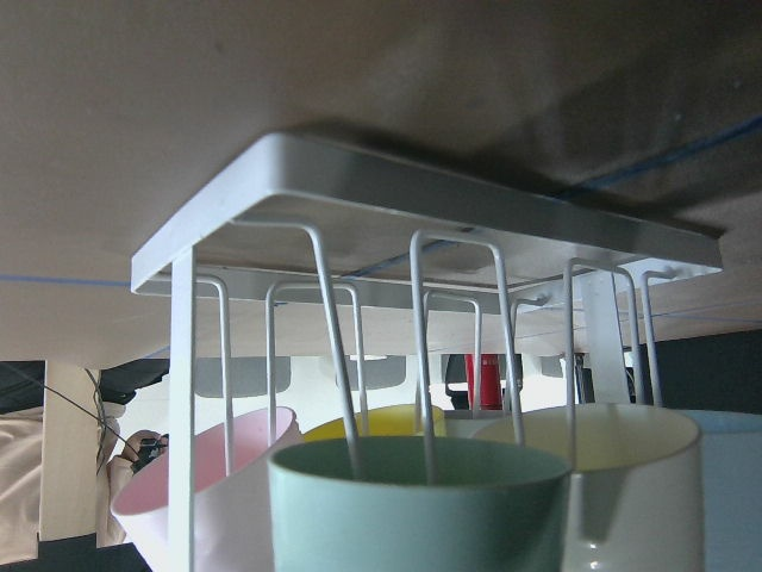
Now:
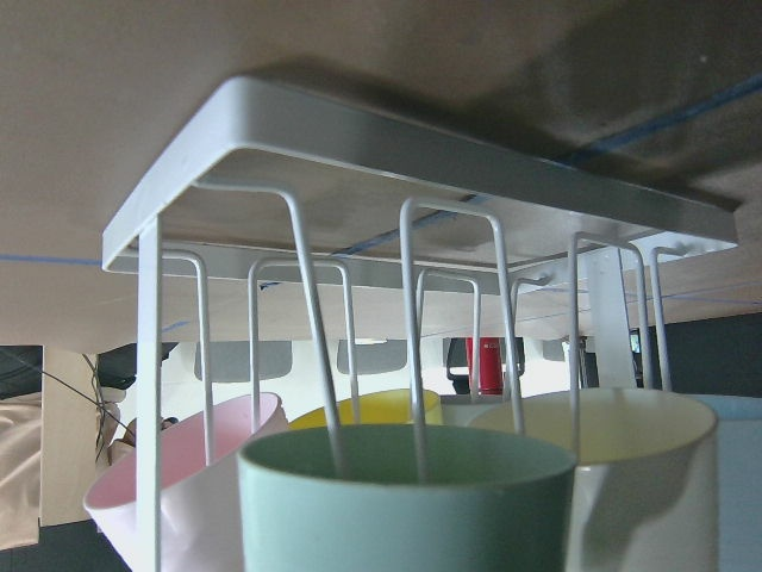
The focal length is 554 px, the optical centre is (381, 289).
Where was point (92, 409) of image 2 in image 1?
[93, 423]
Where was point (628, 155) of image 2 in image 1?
[616, 192]
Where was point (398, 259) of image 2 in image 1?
[403, 281]
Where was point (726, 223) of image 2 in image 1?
[711, 249]
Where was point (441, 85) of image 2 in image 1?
[449, 138]
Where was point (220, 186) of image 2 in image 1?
[254, 223]
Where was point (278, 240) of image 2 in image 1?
[292, 263]
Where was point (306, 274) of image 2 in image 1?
[327, 298]
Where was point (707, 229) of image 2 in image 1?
[692, 256]
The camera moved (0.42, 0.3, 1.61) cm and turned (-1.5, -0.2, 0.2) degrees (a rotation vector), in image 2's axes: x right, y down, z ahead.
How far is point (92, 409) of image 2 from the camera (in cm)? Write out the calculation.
Same point in image 1: (93, 423)
Lens distortion: small
With the camera's turn undone = (93, 423) rotated by (1.5, 0.2, -0.2) degrees = (98, 409)
Disparity in x = 98 - 92 = 6 px, too small to triangulate
Depth by eye ~ 115.6 cm
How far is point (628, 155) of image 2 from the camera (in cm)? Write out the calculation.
Same point in image 1: (616, 192)
Lens distortion: small
With the camera's turn undone = (616, 192) rotated by (1.5, 0.2, -0.2) degrees = (619, 176)
Disparity in y = 176 - 155 = 21 px
Pixels from centre = 176 - 289 = -113 px
Depth = (focal length * move down - pixels from centre * move ahead) / disparity = (554 * 0.3 - (-113) * 1.61) / 21 = (166.2 - (-181.93)) / 21 = 348.13 / 21 = 16.6 cm
